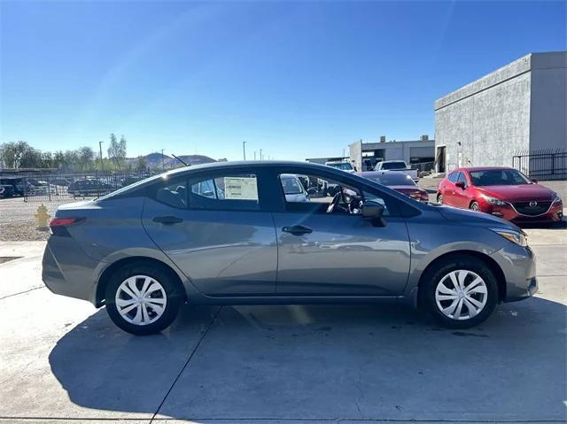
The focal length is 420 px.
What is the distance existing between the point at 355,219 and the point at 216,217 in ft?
4.37

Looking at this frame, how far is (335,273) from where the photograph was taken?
3.99 m

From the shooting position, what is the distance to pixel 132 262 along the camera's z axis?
411 centimetres

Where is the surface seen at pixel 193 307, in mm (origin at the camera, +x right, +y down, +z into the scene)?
(-1059, 1127, 4961)

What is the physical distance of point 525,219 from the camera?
9.49 meters

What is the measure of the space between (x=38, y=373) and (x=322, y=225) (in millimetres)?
2740

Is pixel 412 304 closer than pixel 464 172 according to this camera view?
Yes

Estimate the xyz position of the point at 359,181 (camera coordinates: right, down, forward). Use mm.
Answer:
(750, -307, 4172)

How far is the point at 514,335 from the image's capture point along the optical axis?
3.96 m

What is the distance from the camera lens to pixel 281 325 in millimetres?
4328

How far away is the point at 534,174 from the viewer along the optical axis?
24578mm

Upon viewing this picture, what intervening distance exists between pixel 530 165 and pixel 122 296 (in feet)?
85.9

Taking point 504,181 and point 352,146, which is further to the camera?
point 352,146

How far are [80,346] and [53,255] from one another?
920 millimetres

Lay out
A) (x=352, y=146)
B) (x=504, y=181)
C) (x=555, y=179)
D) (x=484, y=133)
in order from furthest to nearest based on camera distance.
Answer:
(x=352, y=146)
(x=484, y=133)
(x=555, y=179)
(x=504, y=181)

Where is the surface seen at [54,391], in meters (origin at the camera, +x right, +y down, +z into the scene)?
(-1.75, 1.37, 3.21)

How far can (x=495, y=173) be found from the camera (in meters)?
11.0

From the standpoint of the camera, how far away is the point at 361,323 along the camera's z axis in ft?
14.2

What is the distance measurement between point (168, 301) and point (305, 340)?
4.49ft

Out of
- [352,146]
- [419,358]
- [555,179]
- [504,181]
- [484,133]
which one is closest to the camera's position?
[419,358]

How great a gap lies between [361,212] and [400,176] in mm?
9346

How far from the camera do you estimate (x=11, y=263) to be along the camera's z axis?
308 inches

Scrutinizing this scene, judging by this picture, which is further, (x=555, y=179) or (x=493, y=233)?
(x=555, y=179)
